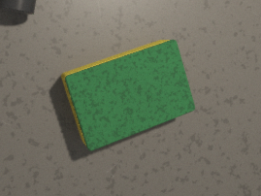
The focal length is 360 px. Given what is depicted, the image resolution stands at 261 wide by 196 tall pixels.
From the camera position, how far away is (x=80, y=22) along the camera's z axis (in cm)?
35.6

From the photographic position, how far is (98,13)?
360 mm

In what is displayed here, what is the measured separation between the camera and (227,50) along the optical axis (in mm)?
412

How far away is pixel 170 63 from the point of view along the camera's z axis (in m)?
0.356

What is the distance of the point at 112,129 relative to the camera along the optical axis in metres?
0.348
